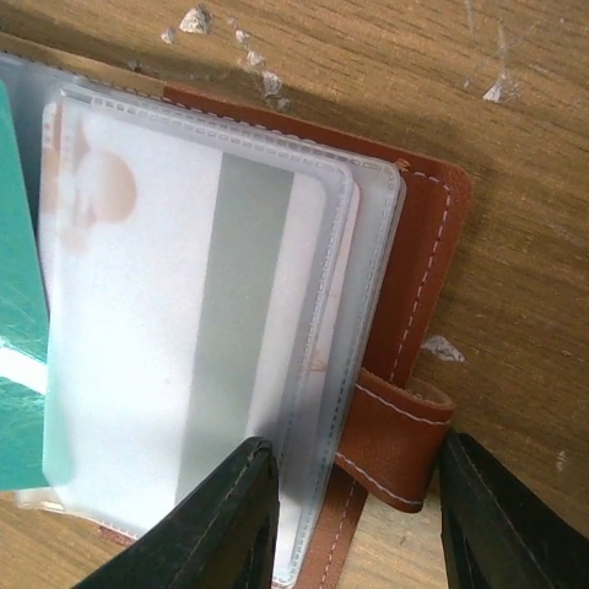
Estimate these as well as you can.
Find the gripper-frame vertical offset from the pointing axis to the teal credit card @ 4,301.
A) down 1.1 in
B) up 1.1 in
B

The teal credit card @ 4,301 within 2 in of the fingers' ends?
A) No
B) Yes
A

